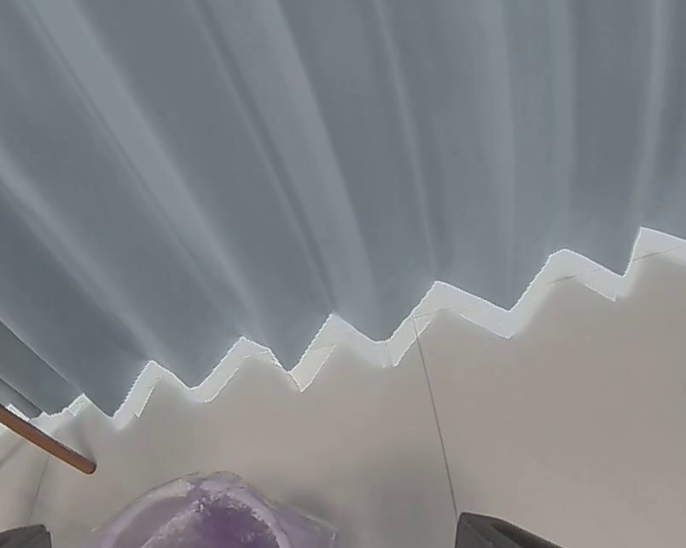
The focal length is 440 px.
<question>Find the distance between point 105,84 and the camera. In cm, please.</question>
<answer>It's roughly 44.7 cm from the lens.</answer>
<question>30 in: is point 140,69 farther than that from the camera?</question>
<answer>No</answer>
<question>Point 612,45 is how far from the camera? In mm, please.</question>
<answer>Depth: 475 mm.</answer>
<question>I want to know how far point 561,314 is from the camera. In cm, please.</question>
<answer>Roughly 70.1 cm from the viewpoint.</answer>
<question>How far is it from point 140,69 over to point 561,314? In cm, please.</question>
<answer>~69.4 cm</answer>
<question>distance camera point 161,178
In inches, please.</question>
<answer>Around 20.8 in.</answer>
